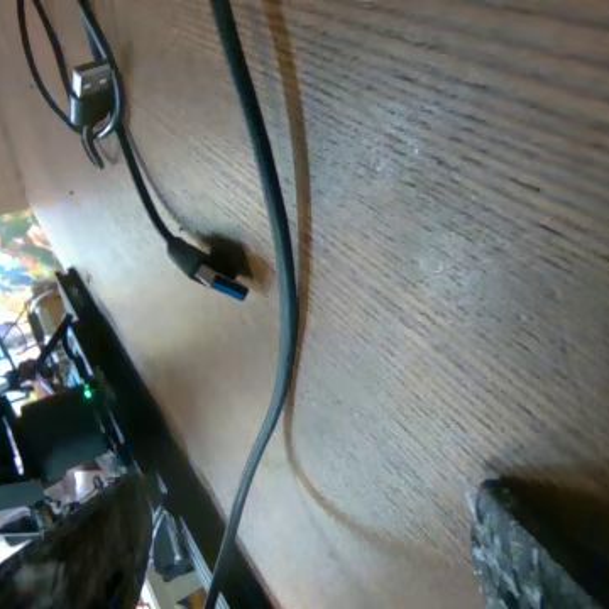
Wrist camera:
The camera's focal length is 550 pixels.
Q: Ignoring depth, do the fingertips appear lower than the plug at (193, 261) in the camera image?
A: Yes.
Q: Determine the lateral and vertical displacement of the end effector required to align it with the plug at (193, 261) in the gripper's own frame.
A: 39 millimetres left, 12 millimetres up.
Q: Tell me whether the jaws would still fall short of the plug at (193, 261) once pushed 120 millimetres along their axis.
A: No.
